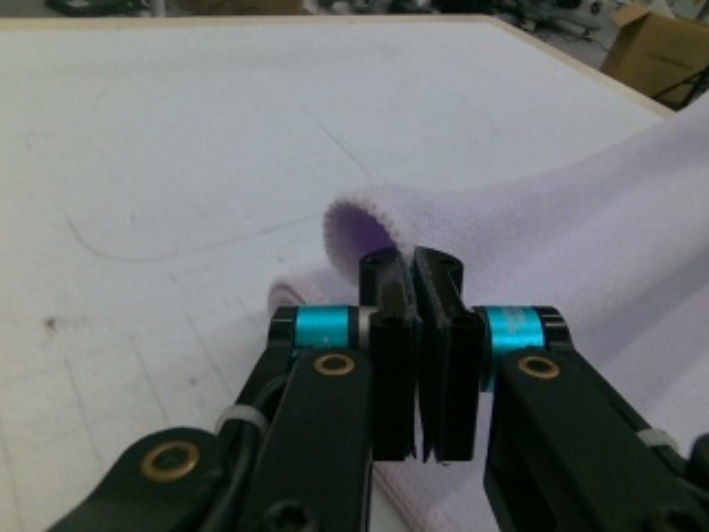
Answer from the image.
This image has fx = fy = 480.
Determine whether point column 397, row 484 is positioned farther from the camera than point column 481, row 362. Return a boolean. True
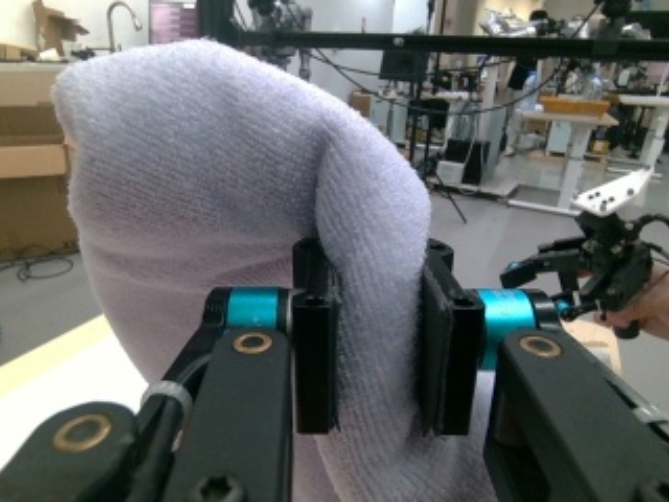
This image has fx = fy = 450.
Determine whether point column 446, row 44 is positioned farther from the camera than point column 659, row 306. Return a boolean. True
